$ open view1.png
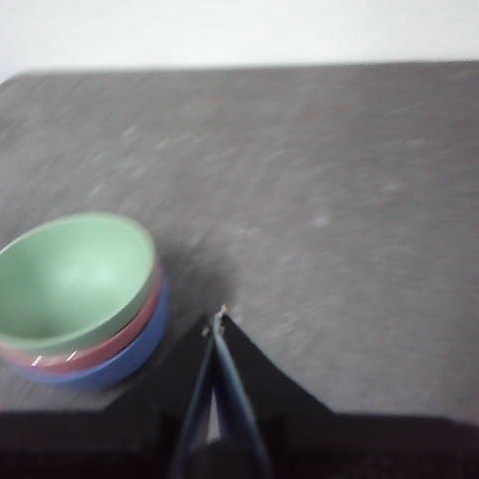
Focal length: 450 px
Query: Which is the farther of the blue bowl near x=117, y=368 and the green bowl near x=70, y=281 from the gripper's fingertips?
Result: The green bowl.
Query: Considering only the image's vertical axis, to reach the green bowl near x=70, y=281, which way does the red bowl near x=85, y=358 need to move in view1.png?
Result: Up.
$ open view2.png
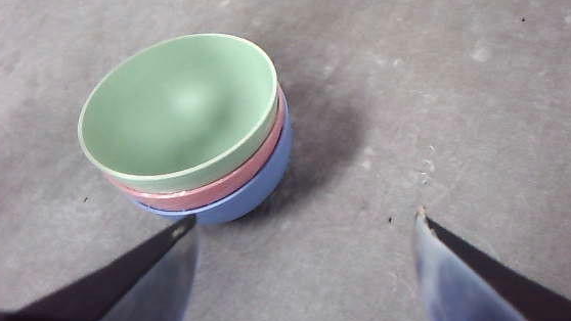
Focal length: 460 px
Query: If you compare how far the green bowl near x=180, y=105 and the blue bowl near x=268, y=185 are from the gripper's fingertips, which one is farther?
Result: The green bowl.
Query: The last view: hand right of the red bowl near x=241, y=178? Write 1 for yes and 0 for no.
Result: 1
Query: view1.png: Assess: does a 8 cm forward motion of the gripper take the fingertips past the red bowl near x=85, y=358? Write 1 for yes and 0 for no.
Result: 0
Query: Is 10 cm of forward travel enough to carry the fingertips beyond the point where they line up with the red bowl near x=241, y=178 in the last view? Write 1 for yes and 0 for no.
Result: 0
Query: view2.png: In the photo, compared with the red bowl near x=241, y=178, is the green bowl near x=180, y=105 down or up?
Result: Up.
